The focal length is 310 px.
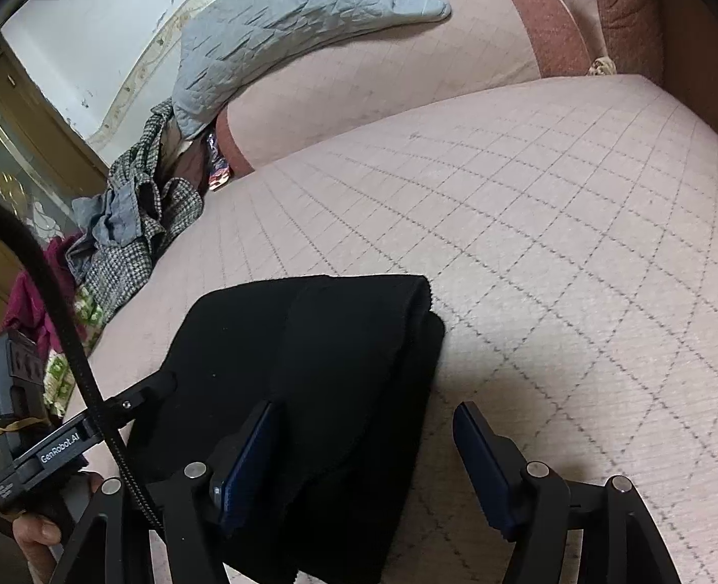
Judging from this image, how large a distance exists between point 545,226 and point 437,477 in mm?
151

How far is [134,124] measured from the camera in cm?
89.1

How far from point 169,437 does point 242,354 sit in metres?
0.073

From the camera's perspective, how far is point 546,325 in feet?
0.410

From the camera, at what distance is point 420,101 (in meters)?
0.438

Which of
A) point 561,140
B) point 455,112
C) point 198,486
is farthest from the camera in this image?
point 455,112

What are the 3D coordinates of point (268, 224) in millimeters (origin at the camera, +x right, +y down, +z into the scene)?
(-107, -82, 355)

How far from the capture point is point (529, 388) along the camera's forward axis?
0.111 meters

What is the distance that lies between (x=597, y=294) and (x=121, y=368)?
523mm

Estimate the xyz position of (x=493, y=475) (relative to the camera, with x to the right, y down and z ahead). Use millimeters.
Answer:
(36, 47, 65)

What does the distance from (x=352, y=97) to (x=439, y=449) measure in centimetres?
54.2

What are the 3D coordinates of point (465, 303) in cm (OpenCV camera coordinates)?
(5.6, 0.5, 15.6)

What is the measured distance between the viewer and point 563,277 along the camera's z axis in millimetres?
135

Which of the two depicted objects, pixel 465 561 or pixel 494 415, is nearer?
pixel 465 561

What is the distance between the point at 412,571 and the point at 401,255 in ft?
0.588

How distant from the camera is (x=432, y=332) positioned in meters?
0.140

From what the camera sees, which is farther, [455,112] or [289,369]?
[455,112]

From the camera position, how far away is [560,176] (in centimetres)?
18.0

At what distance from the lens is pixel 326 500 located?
8.2 centimetres

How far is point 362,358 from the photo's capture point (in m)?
0.110

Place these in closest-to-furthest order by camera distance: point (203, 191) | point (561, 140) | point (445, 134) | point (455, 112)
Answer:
point (561, 140), point (445, 134), point (455, 112), point (203, 191)

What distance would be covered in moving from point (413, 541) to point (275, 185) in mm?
467

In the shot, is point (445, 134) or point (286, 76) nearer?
point (445, 134)
